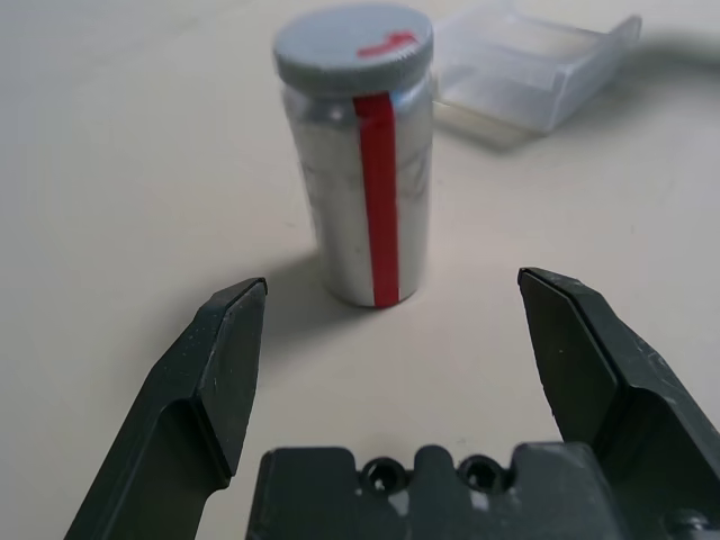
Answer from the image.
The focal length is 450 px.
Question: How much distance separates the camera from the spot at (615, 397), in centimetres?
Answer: 7.8 centimetres

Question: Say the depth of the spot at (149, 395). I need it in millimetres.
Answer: 76 millimetres

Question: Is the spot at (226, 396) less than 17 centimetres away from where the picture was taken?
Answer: yes

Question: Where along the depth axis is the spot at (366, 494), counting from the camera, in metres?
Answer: 0.061 metres

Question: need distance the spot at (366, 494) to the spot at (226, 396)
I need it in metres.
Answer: 0.039 metres

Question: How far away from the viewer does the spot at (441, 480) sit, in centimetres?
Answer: 6.2 centimetres

